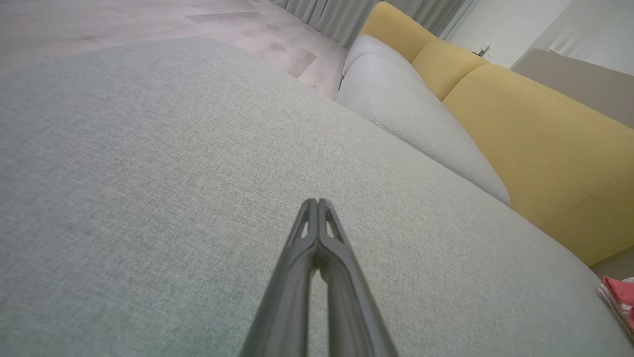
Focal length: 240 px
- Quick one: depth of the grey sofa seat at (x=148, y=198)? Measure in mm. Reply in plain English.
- The z-distance from the camera to the grey sofa seat at (x=148, y=198) is 148 mm.
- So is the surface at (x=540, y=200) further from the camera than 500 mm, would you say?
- yes
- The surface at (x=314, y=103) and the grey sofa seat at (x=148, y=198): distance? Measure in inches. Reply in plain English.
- Measured point to point, the surface at (x=314, y=103) and the grey sofa seat at (x=148, y=198) are 10 in apart.
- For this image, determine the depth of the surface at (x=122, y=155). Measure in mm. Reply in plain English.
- The surface at (x=122, y=155) has a depth from the camera of 158 mm.
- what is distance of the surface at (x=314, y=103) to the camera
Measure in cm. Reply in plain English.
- The z-distance from the camera to the surface at (x=314, y=103) is 35 cm.
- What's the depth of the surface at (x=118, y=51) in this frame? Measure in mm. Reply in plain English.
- The surface at (x=118, y=51) sits 245 mm from the camera.
